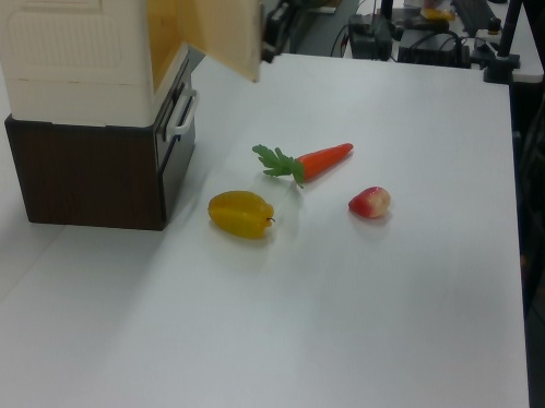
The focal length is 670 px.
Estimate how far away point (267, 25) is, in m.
1.04
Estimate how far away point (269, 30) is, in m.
1.05
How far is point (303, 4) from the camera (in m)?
1.07
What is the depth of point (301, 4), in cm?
106.8
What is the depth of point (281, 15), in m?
1.03
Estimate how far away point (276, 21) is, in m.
1.02
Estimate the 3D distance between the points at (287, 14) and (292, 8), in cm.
1.2
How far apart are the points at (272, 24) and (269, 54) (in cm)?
7.4
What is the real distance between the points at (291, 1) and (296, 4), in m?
0.02
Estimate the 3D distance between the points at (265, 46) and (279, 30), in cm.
6.5
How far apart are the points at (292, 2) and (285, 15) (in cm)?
2.4
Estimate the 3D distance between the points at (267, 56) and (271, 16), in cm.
9.1
